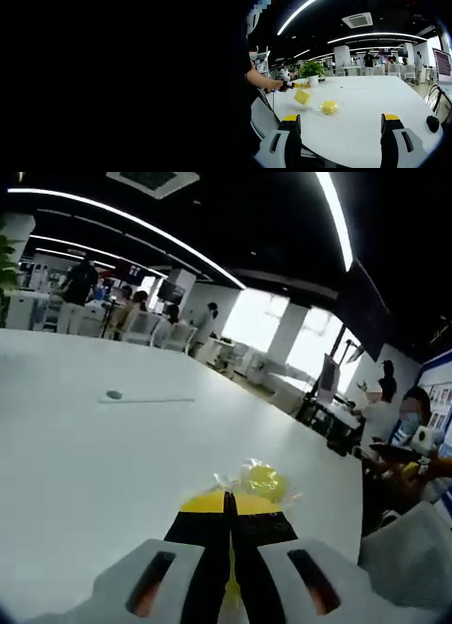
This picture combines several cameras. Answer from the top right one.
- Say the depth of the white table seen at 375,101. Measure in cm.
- Roughly 39.1 centimeters.
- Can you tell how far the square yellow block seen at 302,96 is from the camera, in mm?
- 389 millimeters from the camera.
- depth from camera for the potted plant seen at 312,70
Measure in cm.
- Around 87.6 centimeters.
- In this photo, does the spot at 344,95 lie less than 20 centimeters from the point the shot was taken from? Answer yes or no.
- No
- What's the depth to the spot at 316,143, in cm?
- Around 17.6 centimeters.
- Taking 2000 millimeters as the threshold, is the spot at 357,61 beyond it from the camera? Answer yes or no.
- Yes
